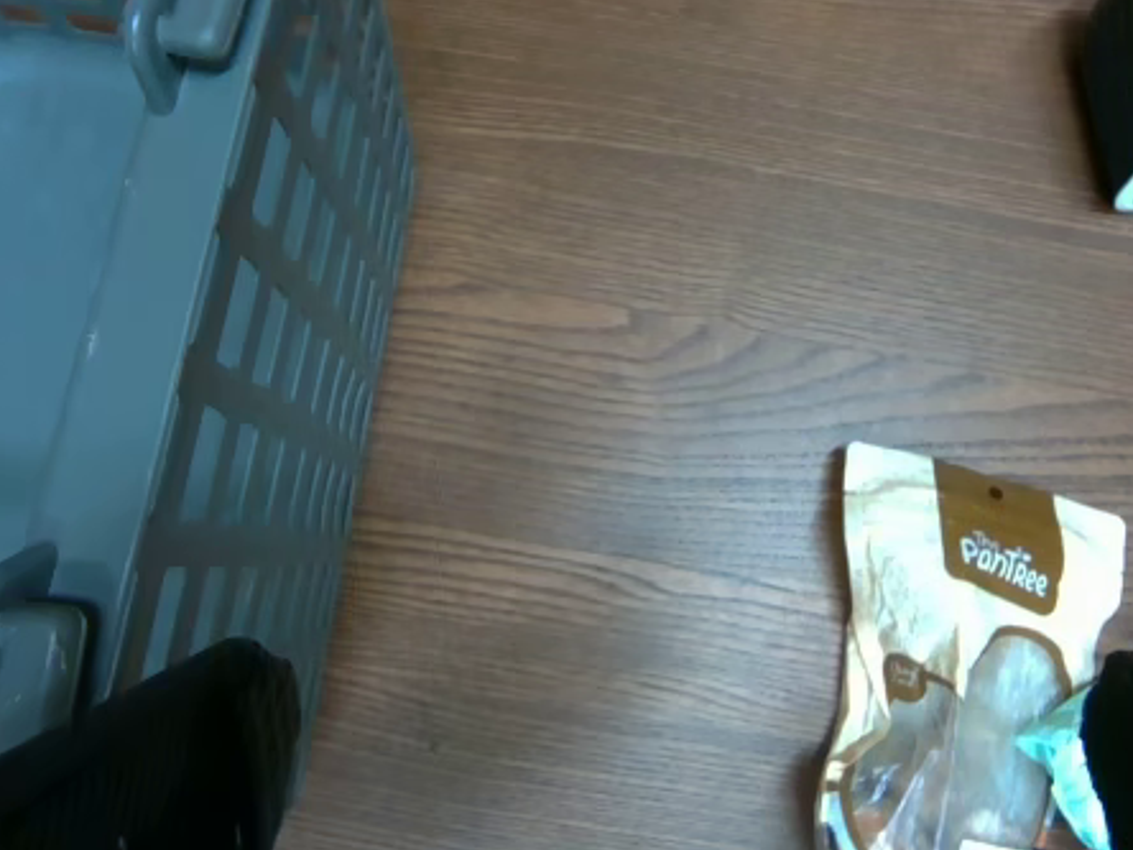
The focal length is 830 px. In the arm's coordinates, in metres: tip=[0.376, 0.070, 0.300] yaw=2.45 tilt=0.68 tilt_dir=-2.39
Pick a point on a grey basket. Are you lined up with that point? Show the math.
Grey basket: at (85, 172)
Spot straight below the gripper: (613, 607)
Offset right in the picture ~ -0.258 m
Offset up in the picture ~ 0.199 m
Picture right, in the arm's axes = (cos(yaw), sin(yaw)) = (cos(2.45), sin(2.45)) = (-0.770, 0.638)
Picture up, in the arm's axes = (-sin(yaw), cos(yaw)) = (-0.638, -0.770)
Move = offset right * picture right + offset up * picture up = -0.258 * (-0.770, 0.638) + 0.199 * (-0.638, -0.770) = (0.072, -0.318) m
New position = tip + move = (0.376, 0.070) + (0.072, -0.318) = (0.448, -0.248) m
Distance to move = sqrt(0.072**2 + (-0.318)**2) = 0.326 m
Lined up (within 0.02 m)? 0.326 >= 0.02, so no
